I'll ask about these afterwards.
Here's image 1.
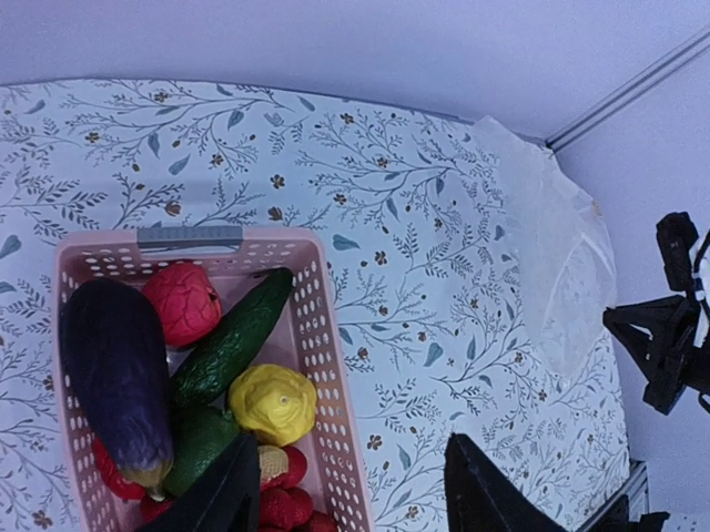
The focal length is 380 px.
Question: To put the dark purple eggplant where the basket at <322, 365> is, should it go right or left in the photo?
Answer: right

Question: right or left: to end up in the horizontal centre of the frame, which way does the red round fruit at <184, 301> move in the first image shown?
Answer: right

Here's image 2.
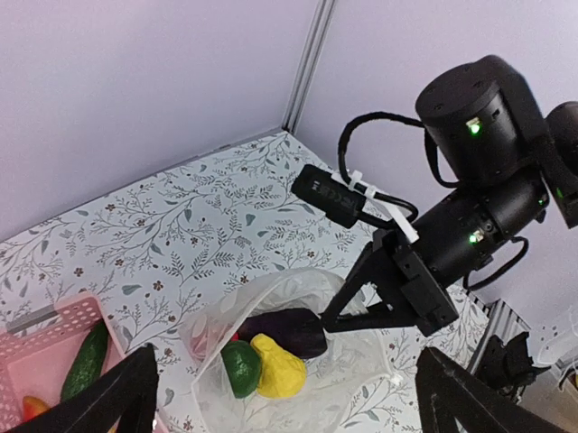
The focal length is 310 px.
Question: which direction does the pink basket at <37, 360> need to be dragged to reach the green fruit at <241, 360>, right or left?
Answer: right

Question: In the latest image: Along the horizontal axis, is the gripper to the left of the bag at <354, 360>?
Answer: Yes

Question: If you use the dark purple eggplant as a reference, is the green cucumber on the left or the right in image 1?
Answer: right

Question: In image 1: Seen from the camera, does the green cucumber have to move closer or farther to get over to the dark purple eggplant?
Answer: closer

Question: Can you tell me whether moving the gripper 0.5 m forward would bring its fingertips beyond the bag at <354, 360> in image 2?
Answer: Yes

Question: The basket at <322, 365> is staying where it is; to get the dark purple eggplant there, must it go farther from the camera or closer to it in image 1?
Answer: farther

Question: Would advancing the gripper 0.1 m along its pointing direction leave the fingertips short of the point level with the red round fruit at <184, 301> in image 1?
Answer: Yes

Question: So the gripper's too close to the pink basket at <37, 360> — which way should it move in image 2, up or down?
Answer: up

